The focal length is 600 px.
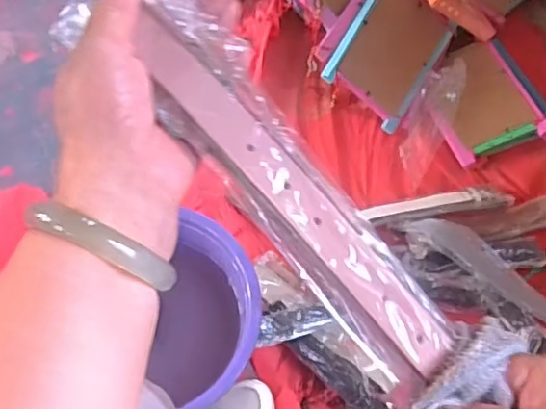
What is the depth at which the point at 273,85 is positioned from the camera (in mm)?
1024

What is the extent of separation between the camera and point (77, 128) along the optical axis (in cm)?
27.8

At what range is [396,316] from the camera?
0.286m

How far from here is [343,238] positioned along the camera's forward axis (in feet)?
0.950

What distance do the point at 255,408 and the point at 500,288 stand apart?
1.257ft

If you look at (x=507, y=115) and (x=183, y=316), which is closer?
(x=183, y=316)

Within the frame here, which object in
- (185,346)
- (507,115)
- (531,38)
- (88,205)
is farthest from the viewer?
(531,38)

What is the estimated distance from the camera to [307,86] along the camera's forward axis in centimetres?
104.4

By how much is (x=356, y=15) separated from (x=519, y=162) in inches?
13.94

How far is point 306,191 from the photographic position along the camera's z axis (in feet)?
0.965

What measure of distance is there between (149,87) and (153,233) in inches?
2.75

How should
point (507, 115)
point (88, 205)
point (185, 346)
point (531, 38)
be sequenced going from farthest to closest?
point (531, 38) > point (507, 115) > point (185, 346) > point (88, 205)

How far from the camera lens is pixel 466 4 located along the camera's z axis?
3.390ft

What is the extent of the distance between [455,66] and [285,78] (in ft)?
0.943

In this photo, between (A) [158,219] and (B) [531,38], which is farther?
(B) [531,38]

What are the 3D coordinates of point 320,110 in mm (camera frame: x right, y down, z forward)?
(81, -158, 1025)

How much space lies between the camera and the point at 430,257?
84.7cm

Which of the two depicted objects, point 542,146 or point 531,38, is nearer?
point 542,146

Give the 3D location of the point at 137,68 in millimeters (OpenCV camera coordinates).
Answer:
(-64, -64, 291)

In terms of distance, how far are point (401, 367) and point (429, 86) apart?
78.9 cm

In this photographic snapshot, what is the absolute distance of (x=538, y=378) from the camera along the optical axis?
27.6 centimetres

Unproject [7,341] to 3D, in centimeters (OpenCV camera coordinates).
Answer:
(-11.3, 5.9, 25.7)

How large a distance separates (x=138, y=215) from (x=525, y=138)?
2.816 ft
